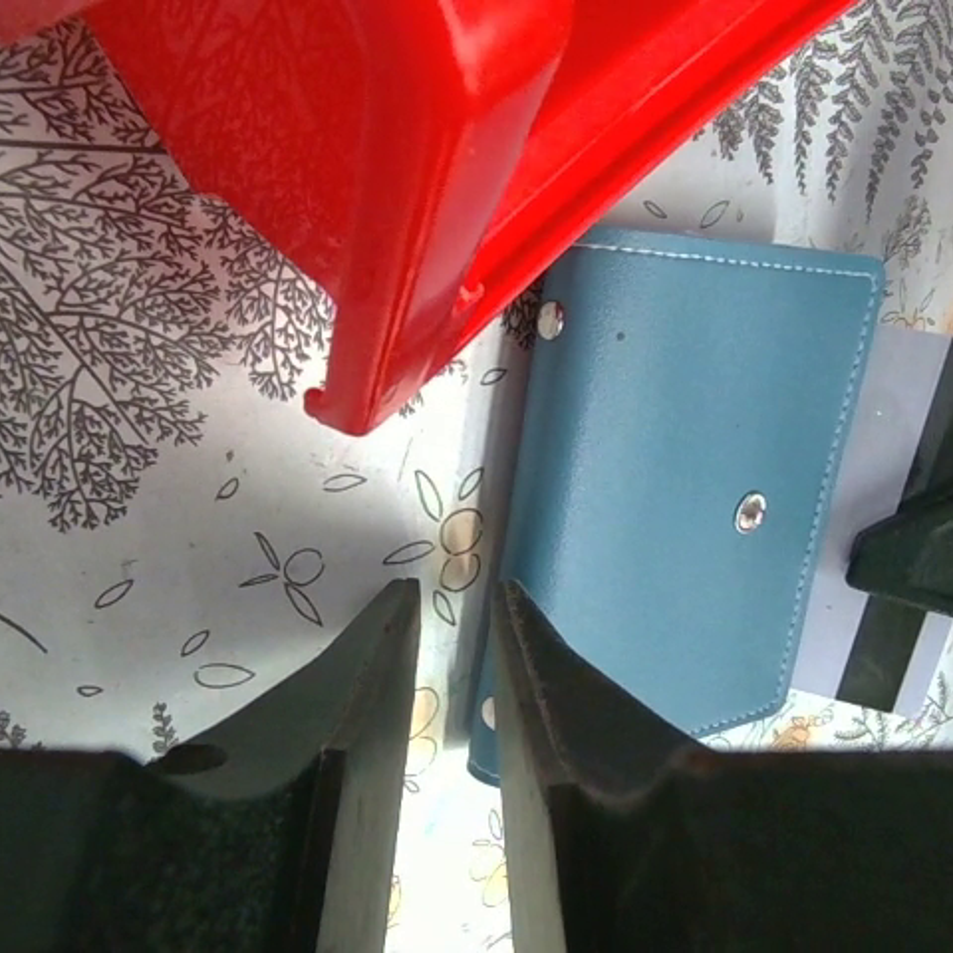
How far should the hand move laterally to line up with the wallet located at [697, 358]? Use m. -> Right by 0.043 m.
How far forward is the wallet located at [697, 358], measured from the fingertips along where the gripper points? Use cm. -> 3.3 cm.
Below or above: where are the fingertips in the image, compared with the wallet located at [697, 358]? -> Below.
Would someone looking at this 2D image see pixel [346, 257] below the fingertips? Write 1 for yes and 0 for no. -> 0.
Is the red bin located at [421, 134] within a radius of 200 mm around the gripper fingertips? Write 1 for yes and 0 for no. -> 1
